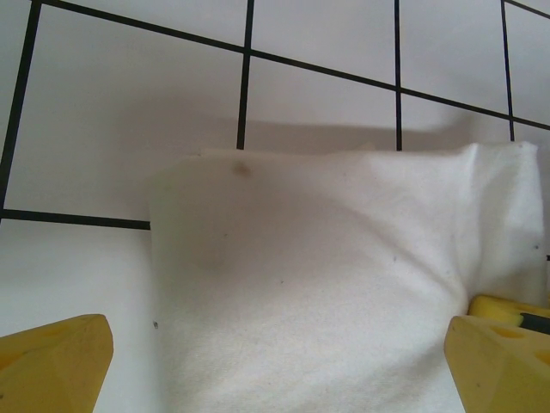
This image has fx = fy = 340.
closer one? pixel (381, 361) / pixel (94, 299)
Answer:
pixel (94, 299)
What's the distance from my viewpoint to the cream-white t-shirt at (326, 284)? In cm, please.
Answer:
16
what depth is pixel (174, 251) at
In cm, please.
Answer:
15
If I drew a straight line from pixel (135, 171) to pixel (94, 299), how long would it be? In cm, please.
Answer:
6
